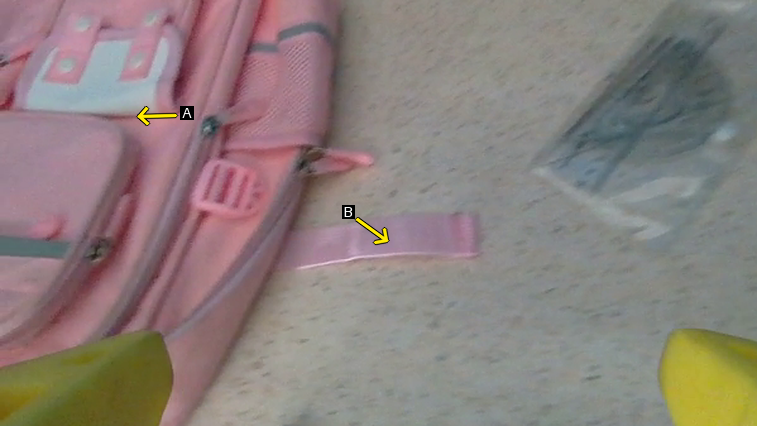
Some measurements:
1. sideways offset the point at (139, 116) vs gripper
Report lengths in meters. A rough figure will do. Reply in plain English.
My estimate is 0.17 metres left.
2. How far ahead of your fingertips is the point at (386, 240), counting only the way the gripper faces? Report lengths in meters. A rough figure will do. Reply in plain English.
Still 0.17 metres.
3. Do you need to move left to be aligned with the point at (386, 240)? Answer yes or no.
Yes.
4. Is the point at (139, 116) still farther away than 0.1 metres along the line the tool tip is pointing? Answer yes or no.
Yes.
